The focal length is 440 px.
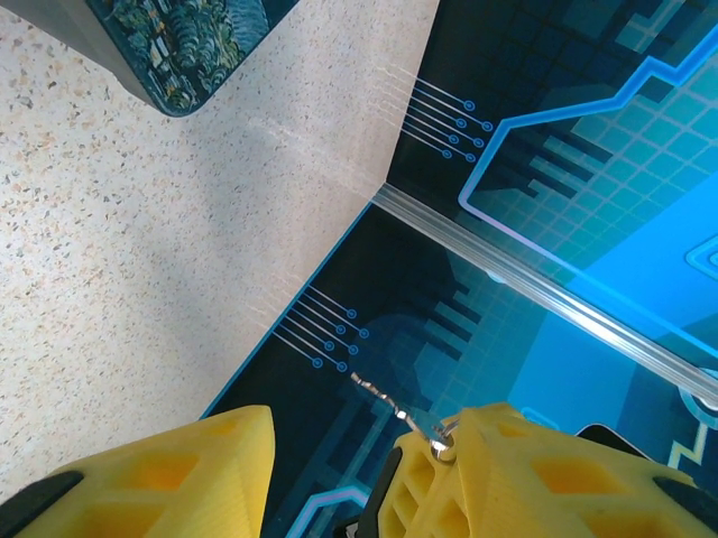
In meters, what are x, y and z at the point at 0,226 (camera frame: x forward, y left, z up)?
(0.188, 0.156, 0.018)

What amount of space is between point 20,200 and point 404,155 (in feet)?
2.305

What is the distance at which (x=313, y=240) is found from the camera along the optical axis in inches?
25.74

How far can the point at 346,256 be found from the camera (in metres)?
0.878

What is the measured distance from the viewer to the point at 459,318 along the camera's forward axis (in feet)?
2.775

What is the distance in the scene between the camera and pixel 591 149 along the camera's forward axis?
615mm

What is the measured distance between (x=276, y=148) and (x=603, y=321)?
2.490 feet

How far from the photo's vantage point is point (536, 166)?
2.254ft

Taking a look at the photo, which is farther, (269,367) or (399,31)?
(269,367)

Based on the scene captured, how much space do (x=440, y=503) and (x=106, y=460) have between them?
8.6 centimetres

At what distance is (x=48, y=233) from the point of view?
0.213 metres

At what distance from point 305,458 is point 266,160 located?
51.8cm

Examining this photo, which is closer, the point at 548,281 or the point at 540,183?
the point at 540,183

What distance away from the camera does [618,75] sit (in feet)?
1.721

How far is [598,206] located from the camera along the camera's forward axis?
0.681 m

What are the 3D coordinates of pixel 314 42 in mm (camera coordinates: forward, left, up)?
(333, 34, 174)

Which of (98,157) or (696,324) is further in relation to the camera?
(696,324)
